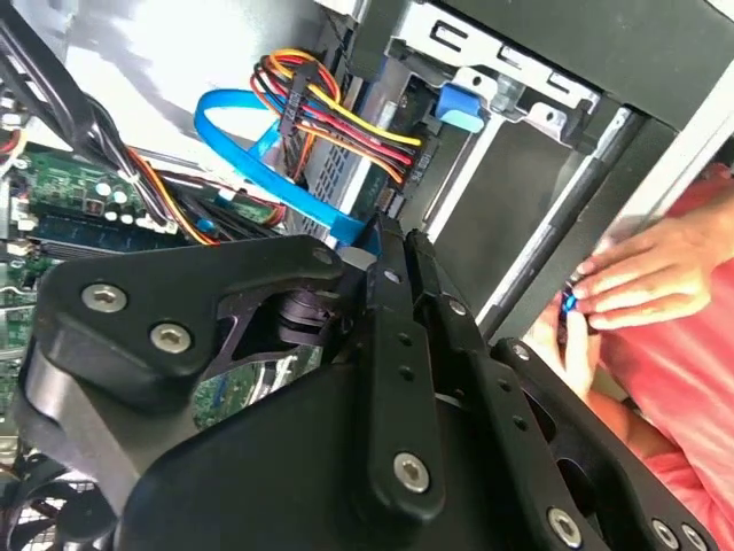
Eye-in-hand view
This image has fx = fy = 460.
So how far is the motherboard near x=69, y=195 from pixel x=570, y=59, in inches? It comes to 11.1 in.
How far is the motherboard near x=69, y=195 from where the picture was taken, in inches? Roughly 11.0 in.
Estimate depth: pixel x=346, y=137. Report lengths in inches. About 6.3 in.
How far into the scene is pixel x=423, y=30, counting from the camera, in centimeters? Roughly 13.1 cm from the viewpoint.
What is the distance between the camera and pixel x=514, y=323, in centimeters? It's about 21.4 cm away.
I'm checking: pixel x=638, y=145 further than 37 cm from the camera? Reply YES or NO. NO.
